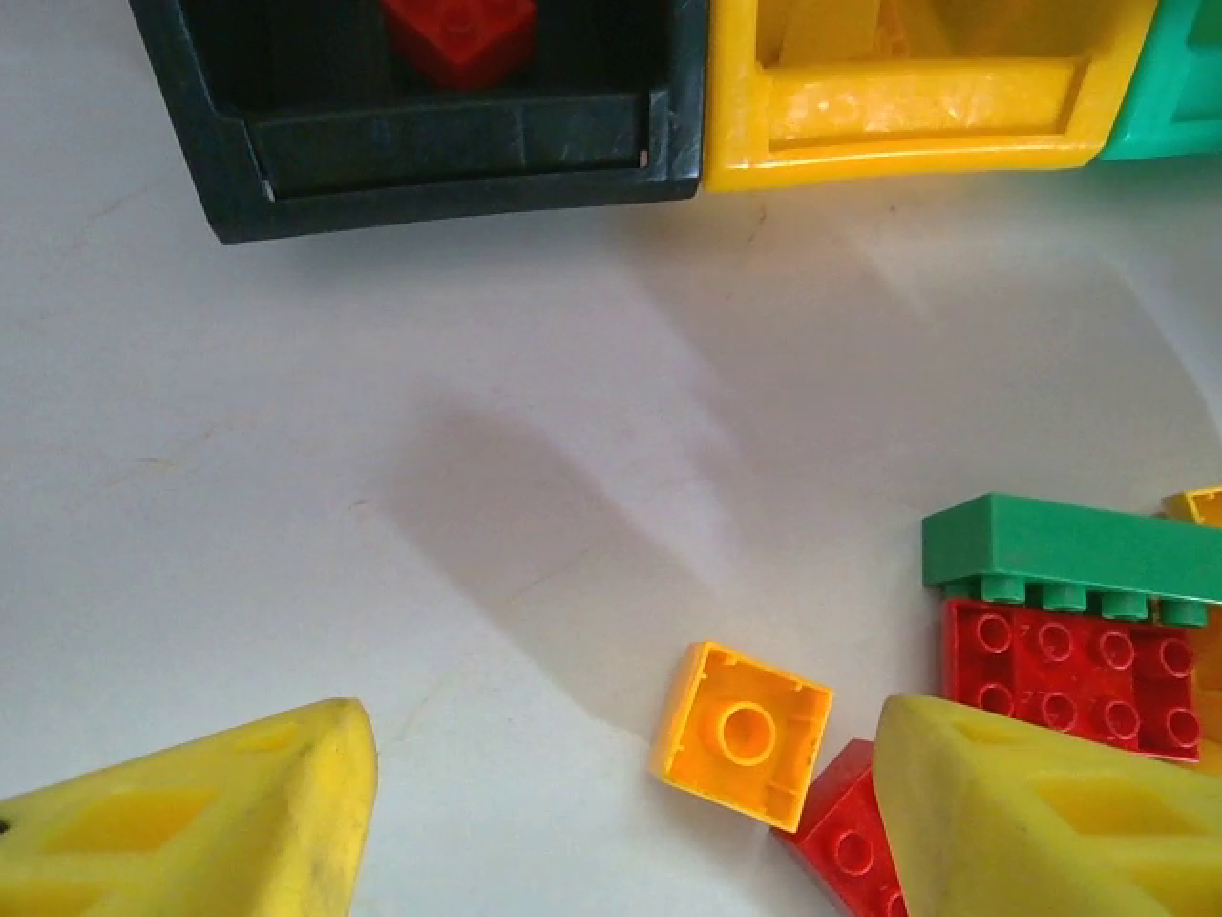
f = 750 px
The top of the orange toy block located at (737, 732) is 23 mm above the table.
